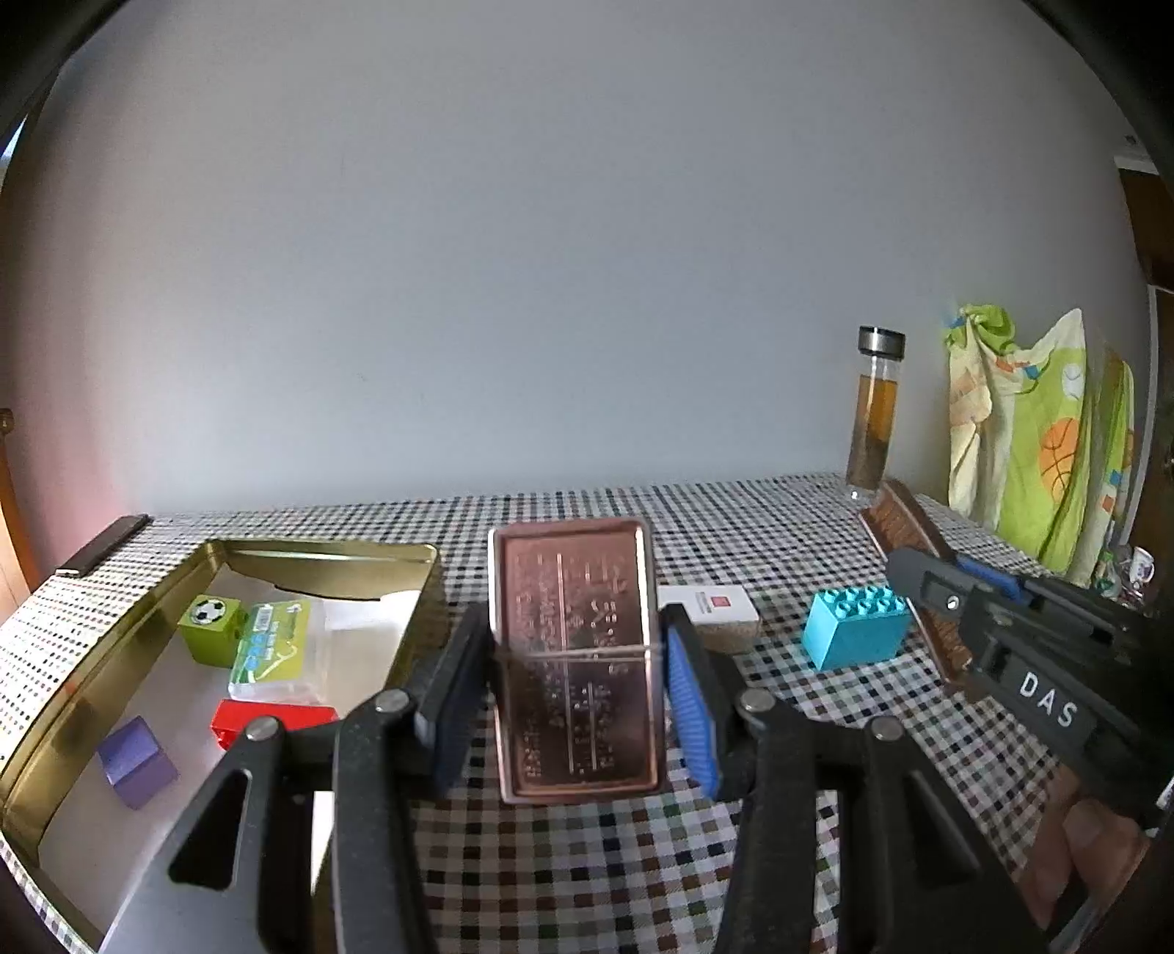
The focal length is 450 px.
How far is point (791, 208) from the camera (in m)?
0.423
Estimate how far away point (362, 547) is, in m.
0.263
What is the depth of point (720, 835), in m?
0.137
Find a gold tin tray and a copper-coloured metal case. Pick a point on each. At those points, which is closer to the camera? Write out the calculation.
Gold tin tray: at (360, 571), depth: about 26.9 cm
Copper-coloured metal case: at (572, 588), depth: about 10.8 cm
Depths: 10.8 < 26.9
Answer: copper-coloured metal case
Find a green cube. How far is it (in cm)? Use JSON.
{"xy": [213, 621], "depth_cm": 19.0}
